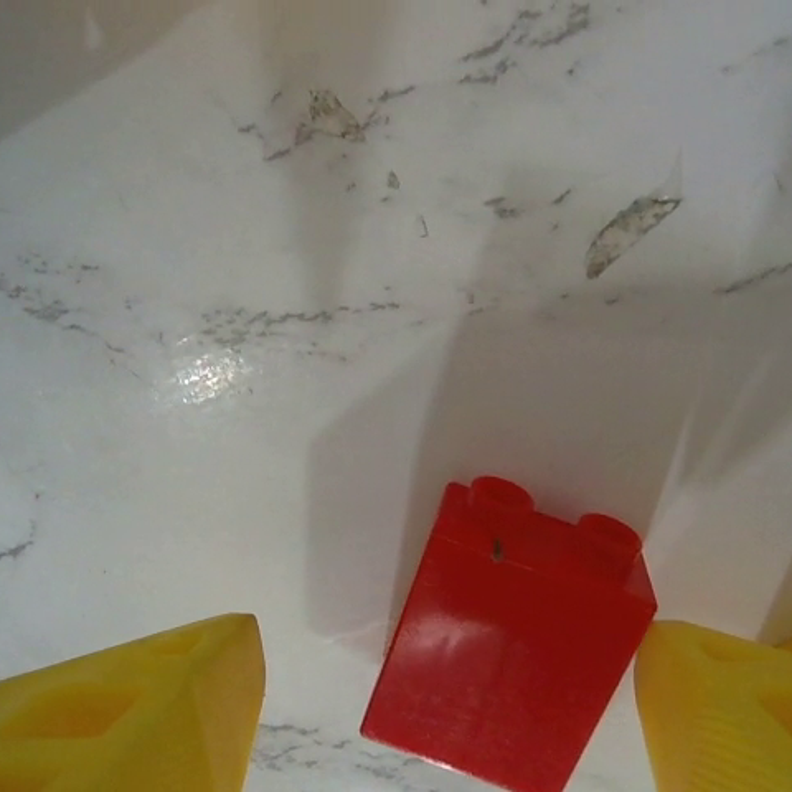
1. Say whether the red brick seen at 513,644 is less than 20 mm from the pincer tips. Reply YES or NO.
YES
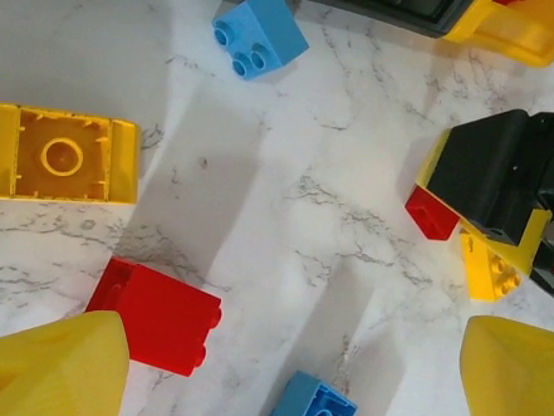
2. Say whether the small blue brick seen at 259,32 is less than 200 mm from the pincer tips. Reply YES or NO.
YES
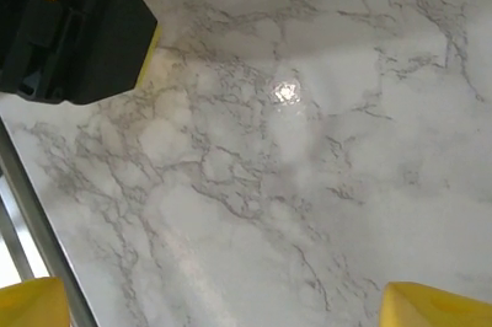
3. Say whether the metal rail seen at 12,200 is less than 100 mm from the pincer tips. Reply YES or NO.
NO
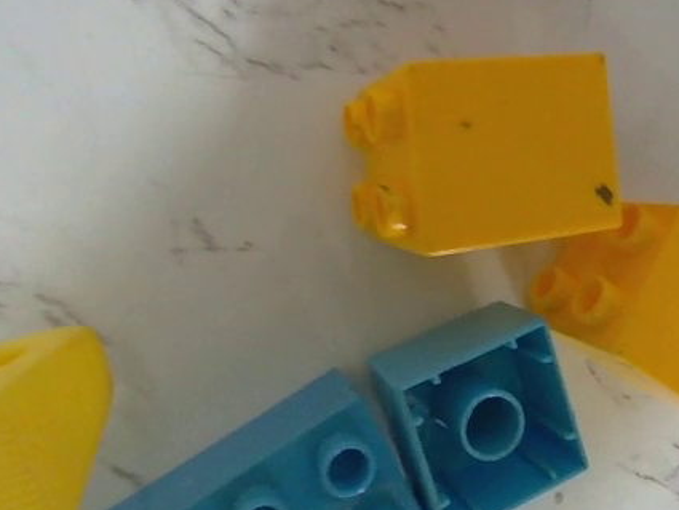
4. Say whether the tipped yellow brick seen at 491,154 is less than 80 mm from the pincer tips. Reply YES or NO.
YES
